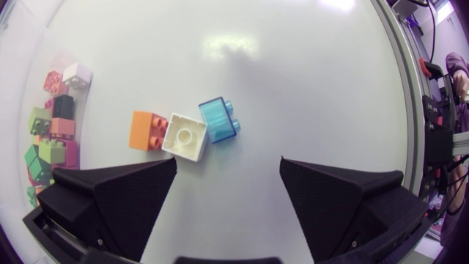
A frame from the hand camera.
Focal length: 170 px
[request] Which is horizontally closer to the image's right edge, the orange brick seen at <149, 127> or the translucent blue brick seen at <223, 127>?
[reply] the translucent blue brick
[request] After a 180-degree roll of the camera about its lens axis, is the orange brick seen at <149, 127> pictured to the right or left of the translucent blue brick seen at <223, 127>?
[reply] right
